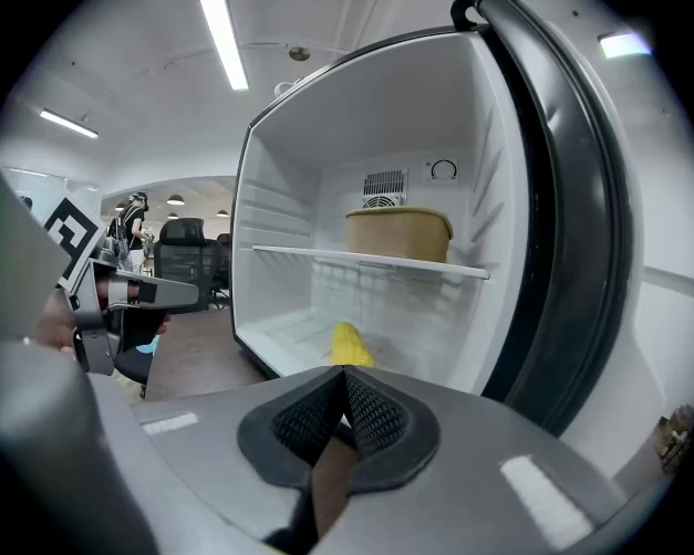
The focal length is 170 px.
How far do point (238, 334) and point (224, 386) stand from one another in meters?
0.109

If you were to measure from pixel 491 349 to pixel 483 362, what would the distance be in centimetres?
1.2

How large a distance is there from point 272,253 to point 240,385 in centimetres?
26.0

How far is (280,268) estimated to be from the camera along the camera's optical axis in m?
0.360

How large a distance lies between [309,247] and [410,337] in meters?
0.316

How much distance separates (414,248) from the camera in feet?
0.474

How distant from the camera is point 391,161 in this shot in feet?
0.995

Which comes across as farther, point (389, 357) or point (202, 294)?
point (202, 294)

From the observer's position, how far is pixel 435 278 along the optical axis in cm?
27.9

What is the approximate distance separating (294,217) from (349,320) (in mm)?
274

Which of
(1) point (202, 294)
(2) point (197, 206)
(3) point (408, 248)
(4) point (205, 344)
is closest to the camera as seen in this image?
(3) point (408, 248)

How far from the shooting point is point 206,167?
2.010 metres

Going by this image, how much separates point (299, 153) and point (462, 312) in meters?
0.446

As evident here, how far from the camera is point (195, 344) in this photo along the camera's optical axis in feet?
0.971

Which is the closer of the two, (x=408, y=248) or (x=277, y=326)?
(x=408, y=248)

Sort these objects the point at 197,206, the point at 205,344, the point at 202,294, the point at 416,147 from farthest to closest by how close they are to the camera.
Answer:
the point at 197,206 > the point at 202,294 > the point at 205,344 > the point at 416,147

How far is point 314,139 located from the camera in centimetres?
26.3

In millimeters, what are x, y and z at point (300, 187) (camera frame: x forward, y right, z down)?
(362, -111, -215)

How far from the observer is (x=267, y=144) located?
0.879 feet

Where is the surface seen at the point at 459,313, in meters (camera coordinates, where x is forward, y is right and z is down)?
(0.252, 0.193, 0.062)

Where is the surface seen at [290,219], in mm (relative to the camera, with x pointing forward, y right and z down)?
(359, -129, -133)

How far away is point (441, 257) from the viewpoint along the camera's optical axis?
0.521ft
